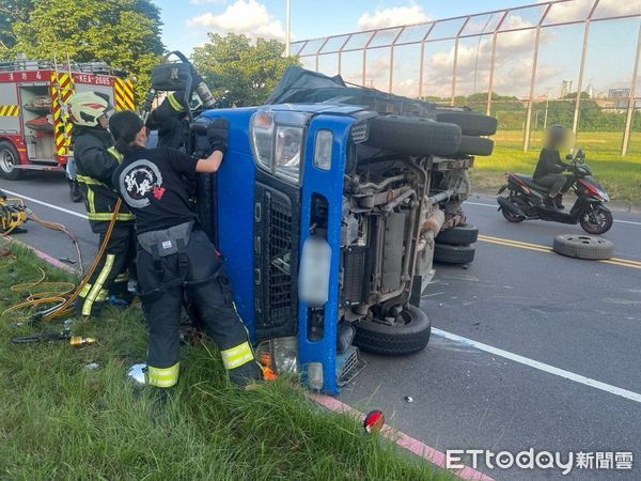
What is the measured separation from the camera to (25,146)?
1188 cm

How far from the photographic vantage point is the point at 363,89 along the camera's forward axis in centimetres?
436

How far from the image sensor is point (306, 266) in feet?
9.14

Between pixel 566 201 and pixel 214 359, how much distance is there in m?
10.6

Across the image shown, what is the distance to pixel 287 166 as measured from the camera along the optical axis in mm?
2842

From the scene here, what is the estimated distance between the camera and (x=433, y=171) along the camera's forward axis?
4.88 m

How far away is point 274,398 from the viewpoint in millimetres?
2609

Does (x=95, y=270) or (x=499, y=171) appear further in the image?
(x=499, y=171)

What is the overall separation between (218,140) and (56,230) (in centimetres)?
521

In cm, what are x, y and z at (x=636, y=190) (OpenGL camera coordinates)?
(694, 109, -1123)

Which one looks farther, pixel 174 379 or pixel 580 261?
pixel 580 261

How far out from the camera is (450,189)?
5.20 metres

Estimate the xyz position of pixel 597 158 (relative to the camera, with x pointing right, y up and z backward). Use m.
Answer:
(8.91, 2.63, -16.42)

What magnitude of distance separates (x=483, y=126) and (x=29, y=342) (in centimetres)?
415

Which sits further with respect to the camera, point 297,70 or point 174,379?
point 297,70

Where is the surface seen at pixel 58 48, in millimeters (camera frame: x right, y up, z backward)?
(-10579, 7735, -20609)

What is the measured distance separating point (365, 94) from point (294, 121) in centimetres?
147

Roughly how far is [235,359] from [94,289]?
1.65 m

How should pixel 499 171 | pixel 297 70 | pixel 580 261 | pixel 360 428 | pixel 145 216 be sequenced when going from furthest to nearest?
pixel 499 171, pixel 580 261, pixel 297 70, pixel 145 216, pixel 360 428

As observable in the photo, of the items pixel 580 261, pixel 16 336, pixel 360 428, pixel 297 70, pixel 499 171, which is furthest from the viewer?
pixel 499 171

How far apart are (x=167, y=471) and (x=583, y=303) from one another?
4212mm

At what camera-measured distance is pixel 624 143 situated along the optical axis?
1641 cm

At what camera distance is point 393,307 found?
3.67m
